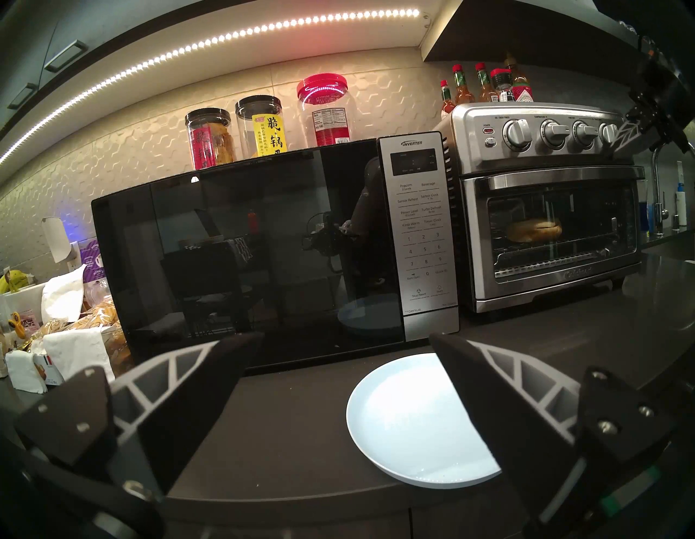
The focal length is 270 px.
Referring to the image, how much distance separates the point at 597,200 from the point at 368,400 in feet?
1.63

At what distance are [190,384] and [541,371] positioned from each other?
0.10m

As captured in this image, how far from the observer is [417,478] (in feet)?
0.61

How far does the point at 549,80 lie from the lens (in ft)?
2.26

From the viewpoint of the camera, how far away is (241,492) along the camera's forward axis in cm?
19.4

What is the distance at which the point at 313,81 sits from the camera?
0.55 m

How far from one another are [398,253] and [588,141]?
0.37 meters

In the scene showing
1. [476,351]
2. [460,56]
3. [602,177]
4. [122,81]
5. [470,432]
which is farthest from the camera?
[460,56]

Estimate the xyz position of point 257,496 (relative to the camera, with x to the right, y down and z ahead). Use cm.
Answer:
(-7.4, 19.2, 19.0)

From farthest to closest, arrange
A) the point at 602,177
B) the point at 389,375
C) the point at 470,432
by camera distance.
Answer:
the point at 602,177, the point at 389,375, the point at 470,432

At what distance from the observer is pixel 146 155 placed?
0.68 m

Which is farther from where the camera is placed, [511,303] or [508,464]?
[511,303]

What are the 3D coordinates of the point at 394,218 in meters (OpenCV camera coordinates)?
(0.066, -0.067, 0.354)

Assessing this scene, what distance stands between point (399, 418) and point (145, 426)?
255mm

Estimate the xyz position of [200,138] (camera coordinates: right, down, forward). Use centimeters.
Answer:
(-29.8, -26.4, 49.9)

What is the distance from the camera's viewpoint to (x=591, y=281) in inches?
15.75

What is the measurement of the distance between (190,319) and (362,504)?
319 millimetres

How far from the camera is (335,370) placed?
0.37 metres

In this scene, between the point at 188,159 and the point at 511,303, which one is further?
the point at 188,159

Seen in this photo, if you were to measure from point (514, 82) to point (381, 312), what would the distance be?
2.029ft

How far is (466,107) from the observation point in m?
0.35

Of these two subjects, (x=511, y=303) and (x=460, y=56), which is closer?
(x=511, y=303)

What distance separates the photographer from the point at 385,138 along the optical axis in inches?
13.20
